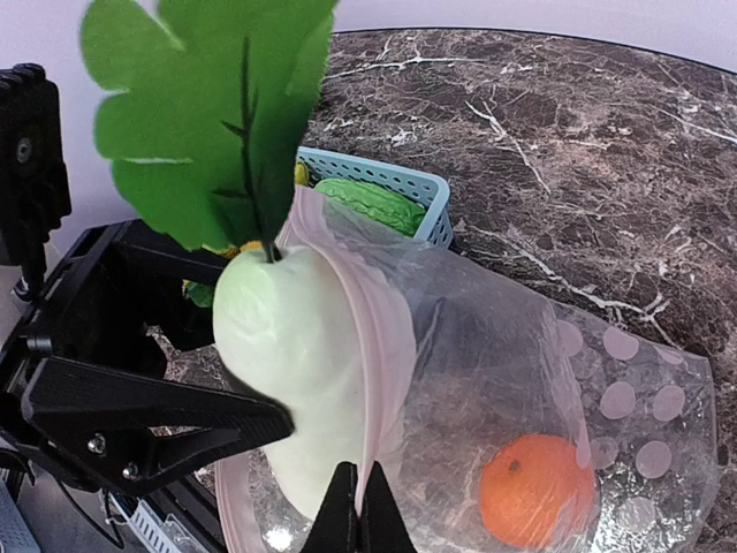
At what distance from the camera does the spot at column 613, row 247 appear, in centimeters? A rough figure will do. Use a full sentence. From where the picture was taken, the spot at column 613, row 247 is about 30 centimeters away.
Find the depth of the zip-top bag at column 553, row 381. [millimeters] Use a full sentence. The estimated depth of the zip-top bag at column 553, row 381 from the camera is 258 millimeters.
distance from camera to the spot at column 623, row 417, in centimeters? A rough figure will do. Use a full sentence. The z-distance from the camera to the spot at column 623, row 417 is 22 centimeters.
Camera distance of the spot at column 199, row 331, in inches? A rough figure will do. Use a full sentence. The estimated depth of the spot at column 199, row 331 from the camera is 7 inches.
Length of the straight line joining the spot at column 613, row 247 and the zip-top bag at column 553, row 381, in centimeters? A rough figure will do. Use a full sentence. In the real scene, the spot at column 613, row 247 and the zip-top bag at column 553, row 381 are separated by 14 centimeters, point to point.
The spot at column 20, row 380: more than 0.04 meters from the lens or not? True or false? true
